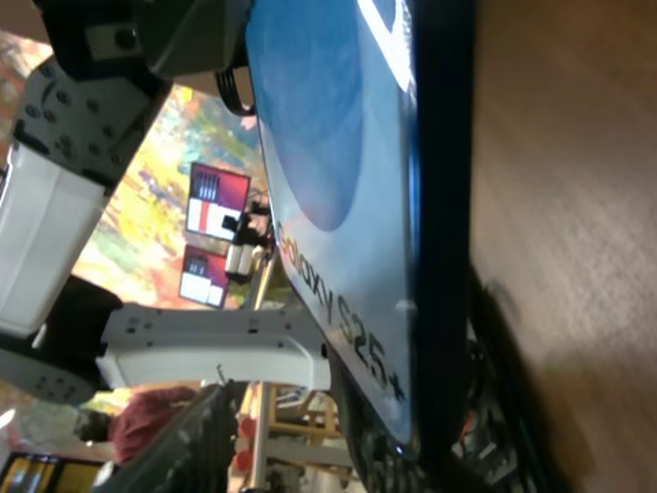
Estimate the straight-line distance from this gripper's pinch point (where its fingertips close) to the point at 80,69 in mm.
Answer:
119

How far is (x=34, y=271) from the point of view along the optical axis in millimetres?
289

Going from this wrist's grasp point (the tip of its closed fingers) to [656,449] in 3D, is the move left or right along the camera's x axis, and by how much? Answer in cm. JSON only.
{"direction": "right", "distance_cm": 20.4}

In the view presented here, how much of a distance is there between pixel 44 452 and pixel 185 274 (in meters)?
2.42

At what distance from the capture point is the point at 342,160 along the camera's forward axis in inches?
2.51

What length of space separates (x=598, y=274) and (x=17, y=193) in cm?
40.6

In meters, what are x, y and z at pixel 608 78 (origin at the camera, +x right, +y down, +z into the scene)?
(0.233, -0.140, 0.380)

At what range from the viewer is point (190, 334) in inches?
14.38

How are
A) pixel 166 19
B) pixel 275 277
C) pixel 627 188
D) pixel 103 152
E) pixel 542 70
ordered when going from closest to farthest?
pixel 166 19 < pixel 103 152 < pixel 627 188 < pixel 542 70 < pixel 275 277

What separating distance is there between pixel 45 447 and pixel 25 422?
0.31m

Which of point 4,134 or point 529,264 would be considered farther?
point 4,134

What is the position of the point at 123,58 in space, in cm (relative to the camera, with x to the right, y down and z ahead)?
(-6.5, -5.9, 13.6)

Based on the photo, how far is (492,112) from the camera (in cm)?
54.8

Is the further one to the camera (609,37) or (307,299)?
(609,37)

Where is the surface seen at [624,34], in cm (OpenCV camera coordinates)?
(24.2, -17.3, 37.4)

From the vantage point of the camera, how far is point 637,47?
359 mm

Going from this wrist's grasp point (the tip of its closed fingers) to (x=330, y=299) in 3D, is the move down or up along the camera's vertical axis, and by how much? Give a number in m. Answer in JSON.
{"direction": "up", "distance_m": 0.025}

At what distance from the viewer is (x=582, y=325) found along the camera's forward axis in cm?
35.1

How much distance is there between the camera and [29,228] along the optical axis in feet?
0.88

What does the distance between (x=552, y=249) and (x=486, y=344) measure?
107mm

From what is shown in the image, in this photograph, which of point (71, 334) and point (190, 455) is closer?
point (190, 455)

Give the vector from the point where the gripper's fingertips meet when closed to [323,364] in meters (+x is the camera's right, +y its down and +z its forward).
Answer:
(0.001, 0.064, 0.276)

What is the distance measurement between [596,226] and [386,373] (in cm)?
35.7

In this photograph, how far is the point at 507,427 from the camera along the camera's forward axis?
36.5 cm

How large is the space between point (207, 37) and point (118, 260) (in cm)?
268.8

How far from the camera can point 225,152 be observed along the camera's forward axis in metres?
2.35

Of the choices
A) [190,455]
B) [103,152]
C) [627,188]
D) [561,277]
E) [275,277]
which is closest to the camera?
[190,455]
